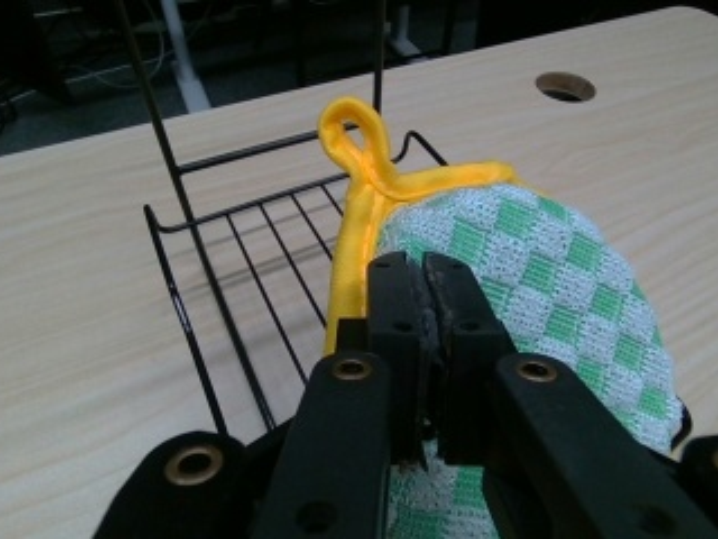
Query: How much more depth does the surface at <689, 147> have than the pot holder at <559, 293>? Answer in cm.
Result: 20.5 centimeters behind.
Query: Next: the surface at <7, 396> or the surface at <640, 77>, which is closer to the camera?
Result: It's the surface at <7, 396>.
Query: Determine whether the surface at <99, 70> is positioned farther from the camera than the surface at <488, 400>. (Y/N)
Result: Y
